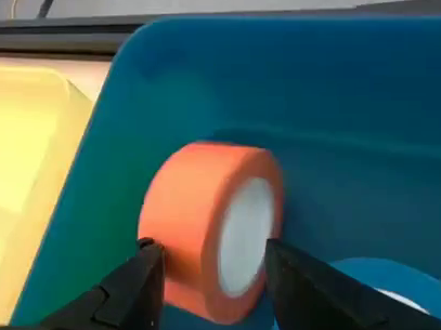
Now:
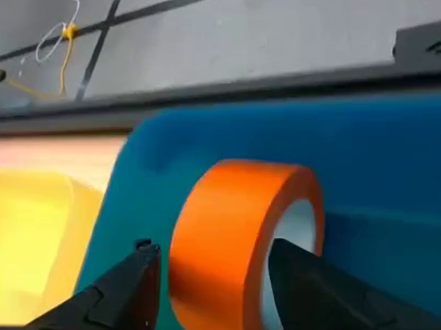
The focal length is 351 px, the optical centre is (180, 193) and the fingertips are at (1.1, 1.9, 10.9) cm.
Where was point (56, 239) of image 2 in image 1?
[41, 149]
